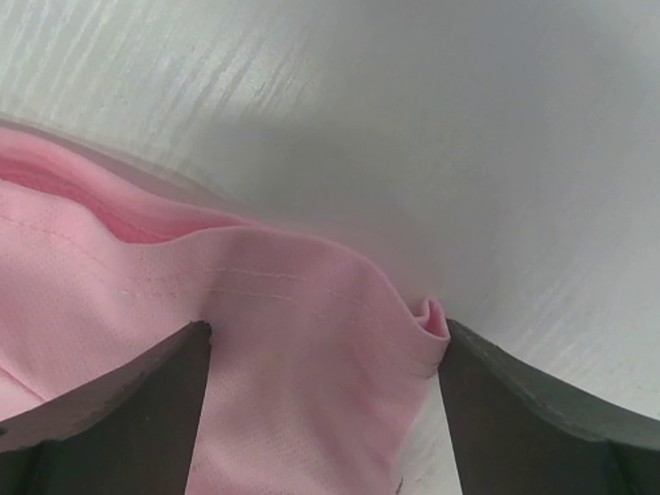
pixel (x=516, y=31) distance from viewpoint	12.1 centimeters
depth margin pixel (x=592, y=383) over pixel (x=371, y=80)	3.0 centimeters
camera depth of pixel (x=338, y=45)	12.3 centimeters
